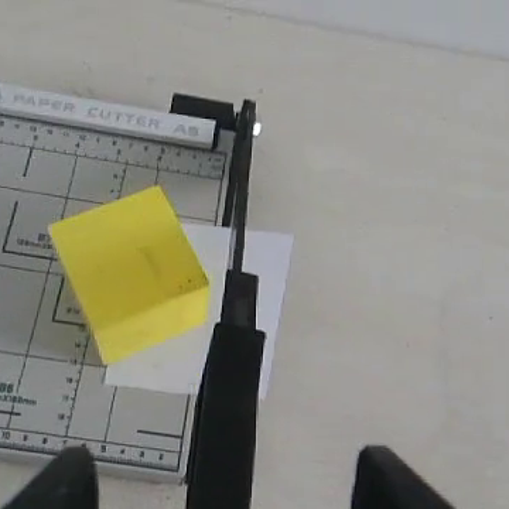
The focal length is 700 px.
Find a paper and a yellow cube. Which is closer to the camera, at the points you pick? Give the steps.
Paper: at (168, 366), depth ≈ 38.4 cm
Yellow cube: at (137, 276), depth ≈ 33.8 cm
Compare the depths: 33.8 < 38.4
Closer: yellow cube
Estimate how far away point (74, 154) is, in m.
0.433
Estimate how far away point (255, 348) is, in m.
0.252
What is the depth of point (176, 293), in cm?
33.7
